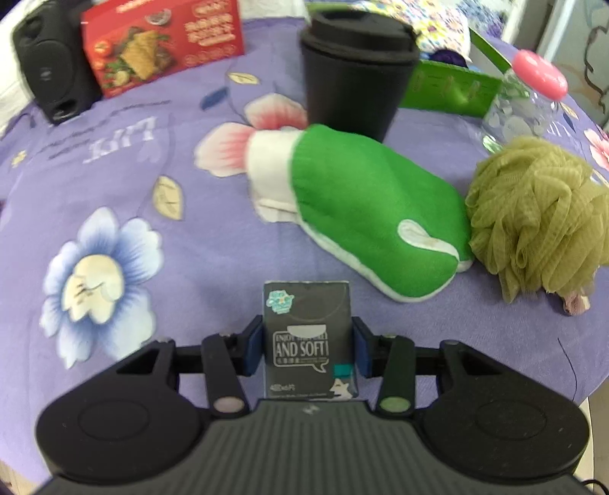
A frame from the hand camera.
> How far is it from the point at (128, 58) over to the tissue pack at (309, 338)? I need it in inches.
about 16.9 inches
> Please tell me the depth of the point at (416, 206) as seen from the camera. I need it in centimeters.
about 15.7 centimeters
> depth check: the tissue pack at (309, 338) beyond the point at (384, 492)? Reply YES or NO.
YES
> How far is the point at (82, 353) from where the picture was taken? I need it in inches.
about 5.7 inches
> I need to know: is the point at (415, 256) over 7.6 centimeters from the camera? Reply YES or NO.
YES
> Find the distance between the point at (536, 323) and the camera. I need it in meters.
about 0.163 meters
